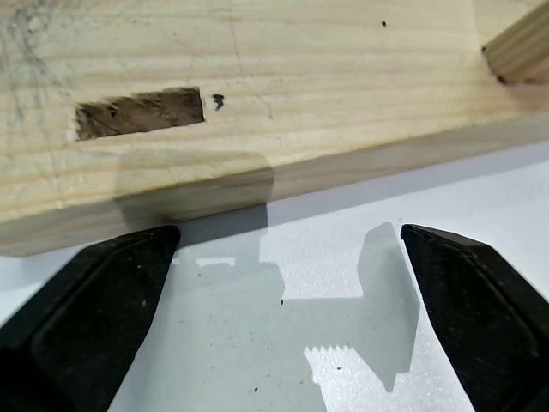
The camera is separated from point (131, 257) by 7.1 centimeters.
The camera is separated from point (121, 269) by 6.7 centimeters.
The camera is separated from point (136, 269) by 7.3 centimeters.
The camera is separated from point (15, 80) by 7.1 centimeters.
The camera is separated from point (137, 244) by 7.3 centimeters.
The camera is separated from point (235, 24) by 8.4 centimeters.
